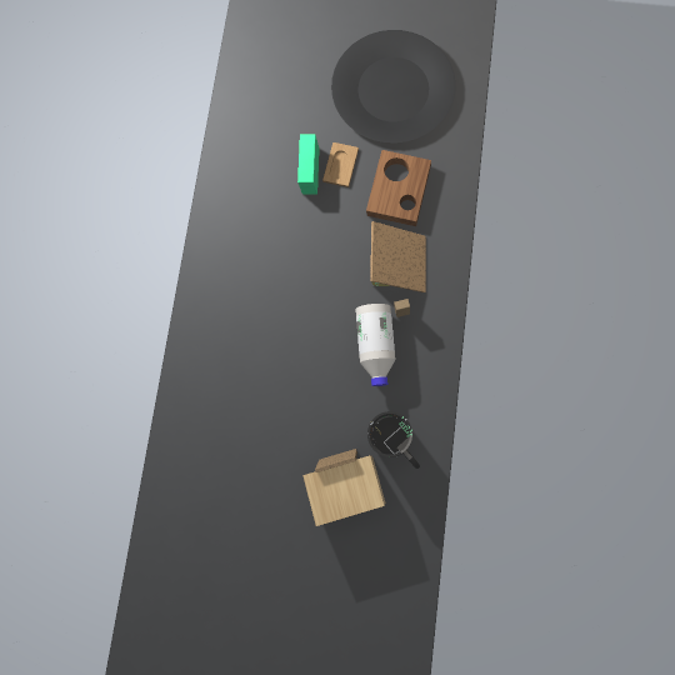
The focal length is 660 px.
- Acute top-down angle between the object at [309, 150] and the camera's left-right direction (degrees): 88
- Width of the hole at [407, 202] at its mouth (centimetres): 3.3
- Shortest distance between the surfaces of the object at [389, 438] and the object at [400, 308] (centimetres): 18.8
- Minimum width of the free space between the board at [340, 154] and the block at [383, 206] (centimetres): 5.0
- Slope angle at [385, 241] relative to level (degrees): 38
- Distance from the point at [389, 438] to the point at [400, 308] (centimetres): 24.1
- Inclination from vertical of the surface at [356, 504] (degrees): 90
